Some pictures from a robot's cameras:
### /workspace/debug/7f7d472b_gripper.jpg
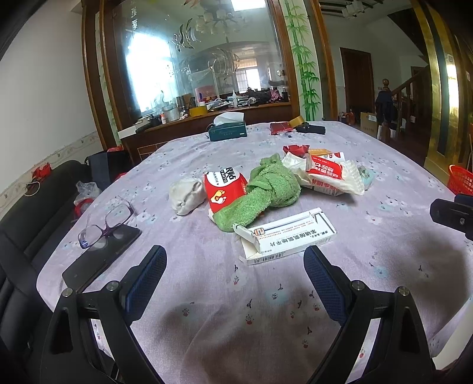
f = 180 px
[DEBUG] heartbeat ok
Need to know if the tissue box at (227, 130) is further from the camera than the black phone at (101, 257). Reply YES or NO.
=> YES
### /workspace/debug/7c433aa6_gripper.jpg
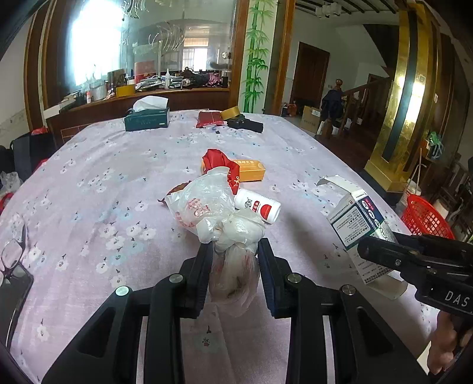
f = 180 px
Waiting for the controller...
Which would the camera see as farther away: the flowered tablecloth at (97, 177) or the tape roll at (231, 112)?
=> The tape roll
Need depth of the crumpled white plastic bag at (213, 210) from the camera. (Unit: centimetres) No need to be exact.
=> ~11 cm
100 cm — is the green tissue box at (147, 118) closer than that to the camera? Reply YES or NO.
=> YES
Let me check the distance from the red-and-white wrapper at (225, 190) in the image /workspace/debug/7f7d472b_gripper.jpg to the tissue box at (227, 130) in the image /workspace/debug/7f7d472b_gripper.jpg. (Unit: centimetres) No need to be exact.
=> ~47 cm
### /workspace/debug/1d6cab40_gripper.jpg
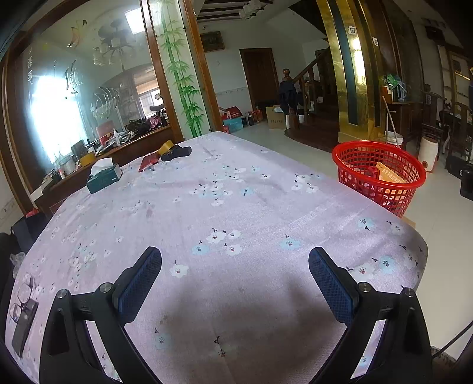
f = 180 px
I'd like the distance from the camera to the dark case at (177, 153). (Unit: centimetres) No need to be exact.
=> ~62 cm
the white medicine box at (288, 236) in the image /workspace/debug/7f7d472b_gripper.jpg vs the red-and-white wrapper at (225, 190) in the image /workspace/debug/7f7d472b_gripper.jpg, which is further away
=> The red-and-white wrapper
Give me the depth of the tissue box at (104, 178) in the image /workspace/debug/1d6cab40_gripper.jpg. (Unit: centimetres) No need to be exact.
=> ~56 cm
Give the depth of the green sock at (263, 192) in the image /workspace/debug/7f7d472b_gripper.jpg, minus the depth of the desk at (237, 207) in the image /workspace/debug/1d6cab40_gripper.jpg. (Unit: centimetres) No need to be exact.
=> -6 cm
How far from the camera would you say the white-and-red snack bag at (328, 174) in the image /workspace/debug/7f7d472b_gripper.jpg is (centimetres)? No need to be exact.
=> ~24 cm
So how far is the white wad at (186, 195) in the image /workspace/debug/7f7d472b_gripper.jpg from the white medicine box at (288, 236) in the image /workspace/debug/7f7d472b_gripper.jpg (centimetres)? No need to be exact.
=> ~16 cm
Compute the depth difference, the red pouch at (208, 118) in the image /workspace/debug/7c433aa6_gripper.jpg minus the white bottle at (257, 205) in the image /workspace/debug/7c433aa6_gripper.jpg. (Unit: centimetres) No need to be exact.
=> ~33 cm
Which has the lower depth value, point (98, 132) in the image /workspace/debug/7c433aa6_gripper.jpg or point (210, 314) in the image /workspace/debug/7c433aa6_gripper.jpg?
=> Point (210, 314) in the image /workspace/debug/7c433aa6_gripper.jpg
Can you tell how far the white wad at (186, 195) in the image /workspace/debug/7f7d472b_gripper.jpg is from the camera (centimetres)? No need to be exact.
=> ~27 cm
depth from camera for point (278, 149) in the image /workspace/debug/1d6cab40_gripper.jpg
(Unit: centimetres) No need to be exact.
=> ~258 cm
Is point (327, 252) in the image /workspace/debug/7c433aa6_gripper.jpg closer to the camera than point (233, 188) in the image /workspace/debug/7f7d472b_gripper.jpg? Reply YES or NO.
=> YES
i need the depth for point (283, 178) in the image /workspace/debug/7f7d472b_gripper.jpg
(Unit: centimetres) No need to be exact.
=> ~23 cm
